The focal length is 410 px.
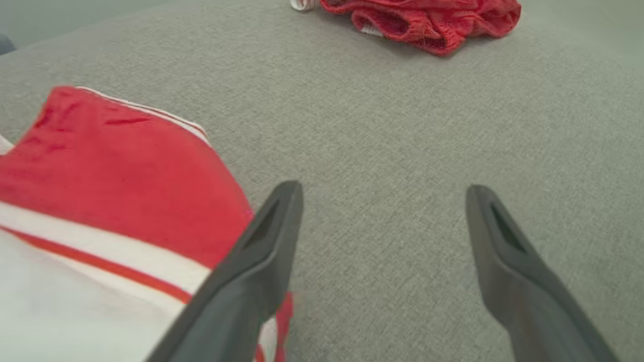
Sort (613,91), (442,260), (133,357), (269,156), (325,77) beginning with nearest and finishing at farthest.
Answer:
(133,357) < (442,260) < (269,156) < (325,77) < (613,91)

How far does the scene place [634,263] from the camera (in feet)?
0.71

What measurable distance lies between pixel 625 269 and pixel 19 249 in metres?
0.28

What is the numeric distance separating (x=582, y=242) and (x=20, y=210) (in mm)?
261

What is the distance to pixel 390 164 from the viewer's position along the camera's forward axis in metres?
0.24

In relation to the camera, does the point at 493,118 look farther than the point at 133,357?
Yes

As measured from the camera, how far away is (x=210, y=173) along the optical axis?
0.16 meters

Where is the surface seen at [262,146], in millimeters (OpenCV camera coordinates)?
(-33, -20, 239)

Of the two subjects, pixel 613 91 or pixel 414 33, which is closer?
pixel 414 33

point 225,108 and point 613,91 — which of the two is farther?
point 613,91

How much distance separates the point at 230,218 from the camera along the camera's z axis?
148mm

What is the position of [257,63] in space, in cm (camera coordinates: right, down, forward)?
(-4.6, -8.6, 30.3)

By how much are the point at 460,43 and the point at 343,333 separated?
0.27 meters

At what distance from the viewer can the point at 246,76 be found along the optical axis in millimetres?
290

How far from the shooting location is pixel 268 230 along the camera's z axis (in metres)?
0.09

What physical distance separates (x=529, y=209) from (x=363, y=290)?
0.12 metres

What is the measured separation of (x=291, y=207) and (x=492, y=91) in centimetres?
26.3

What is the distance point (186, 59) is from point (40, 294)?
0.726 feet

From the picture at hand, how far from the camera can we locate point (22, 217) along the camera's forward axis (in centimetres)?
14.4

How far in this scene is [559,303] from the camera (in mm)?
67

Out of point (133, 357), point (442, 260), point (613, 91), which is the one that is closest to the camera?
point (133, 357)

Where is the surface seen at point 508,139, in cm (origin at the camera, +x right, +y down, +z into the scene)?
(12.7, -2.9, 26.7)

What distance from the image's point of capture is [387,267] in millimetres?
191
